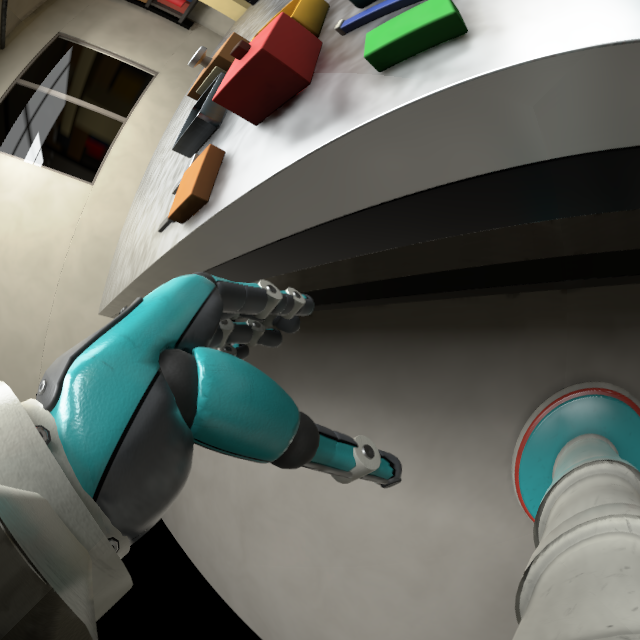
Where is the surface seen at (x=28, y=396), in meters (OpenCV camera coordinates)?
(-2.429, 0.637, 1.771)

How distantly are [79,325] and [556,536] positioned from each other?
3.015 m

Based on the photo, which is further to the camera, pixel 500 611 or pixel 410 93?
pixel 500 611

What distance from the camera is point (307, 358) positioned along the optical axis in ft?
4.702

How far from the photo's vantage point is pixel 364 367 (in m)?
1.191

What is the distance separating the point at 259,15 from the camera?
83.0 cm

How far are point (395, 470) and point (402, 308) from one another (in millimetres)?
1085

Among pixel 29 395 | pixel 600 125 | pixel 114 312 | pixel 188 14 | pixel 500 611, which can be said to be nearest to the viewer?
pixel 600 125

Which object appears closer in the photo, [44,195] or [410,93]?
[410,93]

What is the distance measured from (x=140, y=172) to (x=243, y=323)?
330.9 cm

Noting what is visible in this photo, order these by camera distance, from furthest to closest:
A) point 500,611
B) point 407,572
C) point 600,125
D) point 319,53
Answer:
point 407,572 → point 500,611 → point 319,53 → point 600,125

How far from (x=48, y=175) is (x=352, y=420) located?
3.158 metres

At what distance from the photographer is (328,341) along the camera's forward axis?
1.363 m

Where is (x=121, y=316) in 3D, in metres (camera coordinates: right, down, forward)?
(-0.042, -0.001, 0.058)

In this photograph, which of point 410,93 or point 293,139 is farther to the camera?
point 293,139

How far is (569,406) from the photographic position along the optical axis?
0.530 meters

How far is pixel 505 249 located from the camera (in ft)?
2.890

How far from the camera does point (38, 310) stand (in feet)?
6.204

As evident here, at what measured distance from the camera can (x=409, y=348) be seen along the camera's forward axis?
1070mm

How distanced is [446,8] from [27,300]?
3.034 meters

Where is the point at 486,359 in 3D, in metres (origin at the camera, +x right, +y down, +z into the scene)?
(0.506, 0.120, 0.861)

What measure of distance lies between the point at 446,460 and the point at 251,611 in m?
1.566

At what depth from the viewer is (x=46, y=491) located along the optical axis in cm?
2.4
